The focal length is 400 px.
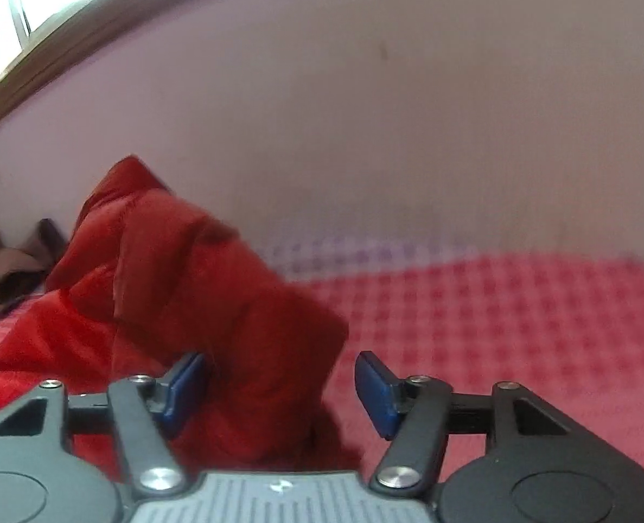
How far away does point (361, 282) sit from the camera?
17.50 inches

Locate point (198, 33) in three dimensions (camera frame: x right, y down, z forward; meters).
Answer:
(-0.137, -0.265, 0.399)

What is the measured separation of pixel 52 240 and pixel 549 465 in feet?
2.807

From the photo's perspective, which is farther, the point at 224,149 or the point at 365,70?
the point at 224,149

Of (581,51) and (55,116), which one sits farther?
(55,116)

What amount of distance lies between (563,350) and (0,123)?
3.187ft

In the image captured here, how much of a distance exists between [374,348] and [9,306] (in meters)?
0.672

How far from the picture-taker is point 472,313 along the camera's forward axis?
1.180ft

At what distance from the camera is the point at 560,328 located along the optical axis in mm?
311

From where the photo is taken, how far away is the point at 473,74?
0.336 meters

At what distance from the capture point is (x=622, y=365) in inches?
10.15

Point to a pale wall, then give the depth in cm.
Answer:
[394, 118], 38.9 cm

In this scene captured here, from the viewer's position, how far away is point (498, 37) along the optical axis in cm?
30.7

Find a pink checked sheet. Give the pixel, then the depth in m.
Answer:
[530, 313], 0.337 m

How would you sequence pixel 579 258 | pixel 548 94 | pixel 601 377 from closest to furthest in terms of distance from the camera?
pixel 601 377 < pixel 548 94 < pixel 579 258

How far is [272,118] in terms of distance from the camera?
43.4 cm

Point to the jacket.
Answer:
(204, 308)

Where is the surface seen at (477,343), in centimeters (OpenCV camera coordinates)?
(13.6, 7.0, 32.8)

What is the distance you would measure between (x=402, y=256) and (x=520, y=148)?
17.7 cm

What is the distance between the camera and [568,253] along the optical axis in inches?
15.28
